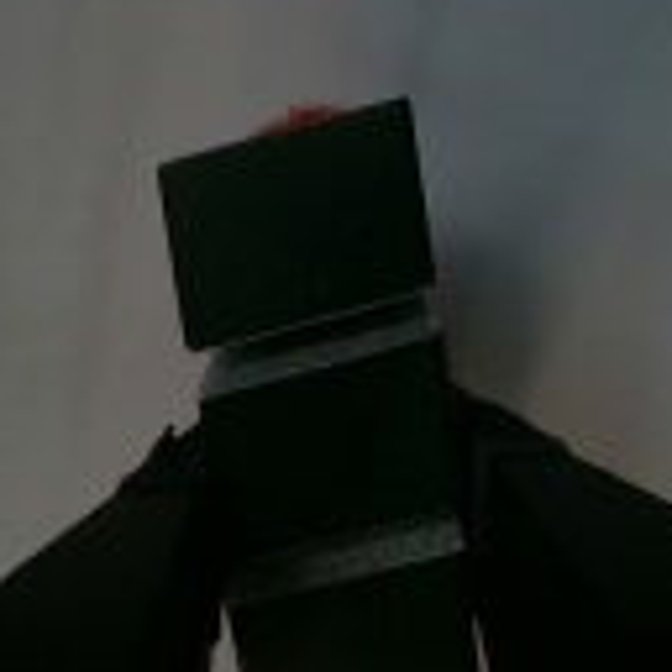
Can you tell how far point (543, 228) is from the camera? Roughly is fine. Use a full sentence. Answer: Along the camera's viewing axis, point (543, 228) is 191 mm out.
In terms of distance to the camera, which is greater: the roll seen at (317, 385) or point (548, 65)? Use a full sentence. Answer: Ranking the roll seen at (317, 385) and point (548, 65) by depth, the farther comes out as point (548, 65).
I want to know how far the roll seen at (317, 385) is from point (86, 244). Roughly is fine. Use a full sentence. Answer: Measured in 3D, the distance from the roll seen at (317, 385) to point (86, 244) is 137 mm.
Which is the more distant of point (44, 606) and point (86, 244)? Use a full sentence. Answer: Out of point (44, 606) and point (86, 244), the one further from the camera is point (86, 244).
Given point (396, 517) and point (506, 338), return the one farther from the camera. Use a full sentence. Answer: Of point (396, 517) and point (506, 338), the one with the larger depth is point (506, 338).
